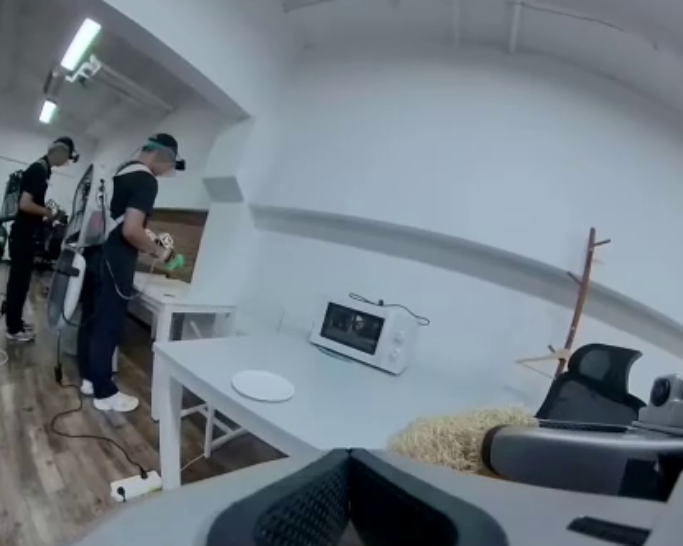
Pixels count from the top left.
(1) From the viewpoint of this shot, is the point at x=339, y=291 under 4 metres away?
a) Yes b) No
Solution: a
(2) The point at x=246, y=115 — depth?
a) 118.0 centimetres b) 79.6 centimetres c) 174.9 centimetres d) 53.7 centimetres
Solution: c
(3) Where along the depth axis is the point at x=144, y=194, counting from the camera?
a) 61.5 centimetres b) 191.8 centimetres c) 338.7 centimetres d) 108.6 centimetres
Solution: d
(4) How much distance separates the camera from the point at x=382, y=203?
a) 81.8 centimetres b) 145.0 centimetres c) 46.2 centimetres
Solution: b
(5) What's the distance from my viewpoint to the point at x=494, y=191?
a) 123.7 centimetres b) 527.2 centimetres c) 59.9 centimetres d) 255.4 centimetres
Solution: a
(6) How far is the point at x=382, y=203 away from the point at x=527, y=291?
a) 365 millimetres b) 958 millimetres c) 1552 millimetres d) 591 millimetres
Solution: b
